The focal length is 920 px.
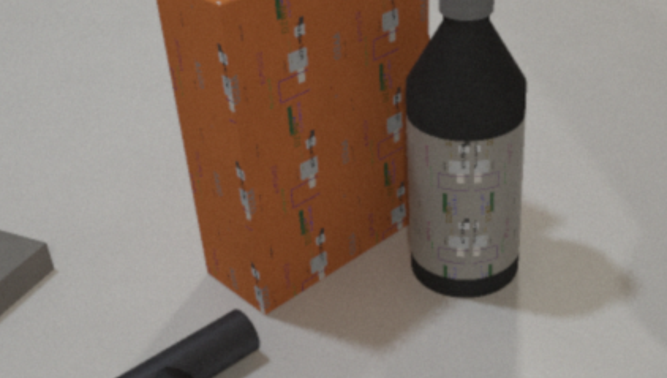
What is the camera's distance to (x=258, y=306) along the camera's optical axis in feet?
1.85

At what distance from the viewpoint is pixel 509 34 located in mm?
868

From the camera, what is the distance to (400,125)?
58.0 cm

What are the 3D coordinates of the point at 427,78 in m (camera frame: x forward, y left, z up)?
(0.498, -0.051, 0.060)

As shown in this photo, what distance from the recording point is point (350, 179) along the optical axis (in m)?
0.57

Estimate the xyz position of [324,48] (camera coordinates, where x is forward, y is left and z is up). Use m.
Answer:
(0.510, 0.004, 0.077)

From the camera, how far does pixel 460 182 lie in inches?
20.25

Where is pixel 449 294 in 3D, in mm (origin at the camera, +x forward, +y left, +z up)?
(563, -71, -65)

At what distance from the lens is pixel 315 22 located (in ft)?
1.63

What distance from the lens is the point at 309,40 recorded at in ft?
1.64

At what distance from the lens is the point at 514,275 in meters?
0.57

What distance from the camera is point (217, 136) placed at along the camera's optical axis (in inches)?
20.13
